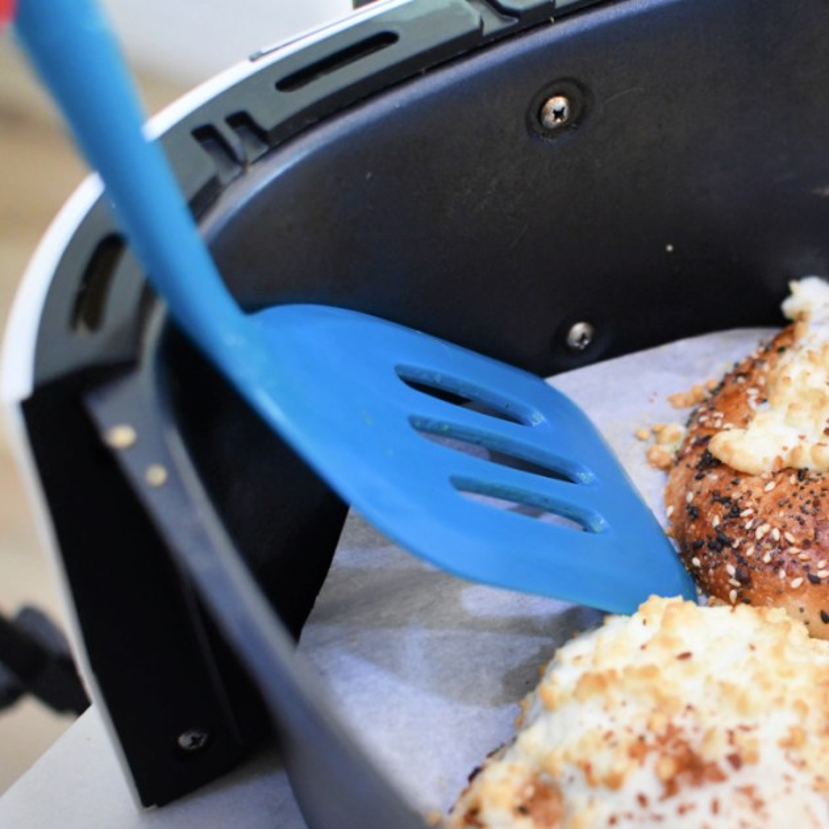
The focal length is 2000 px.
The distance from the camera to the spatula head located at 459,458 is 39.3 cm.
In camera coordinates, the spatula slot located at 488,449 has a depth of 42.3 cm.
